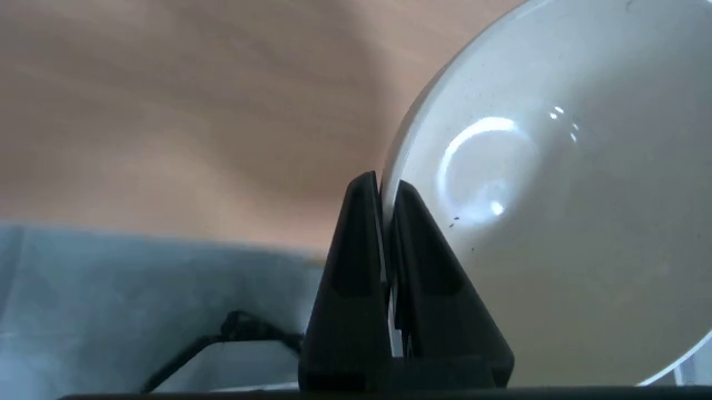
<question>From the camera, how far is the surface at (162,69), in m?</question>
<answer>0.167</answer>
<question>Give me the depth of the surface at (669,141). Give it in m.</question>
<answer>0.143</answer>
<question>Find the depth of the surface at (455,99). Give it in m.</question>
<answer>0.134</answer>
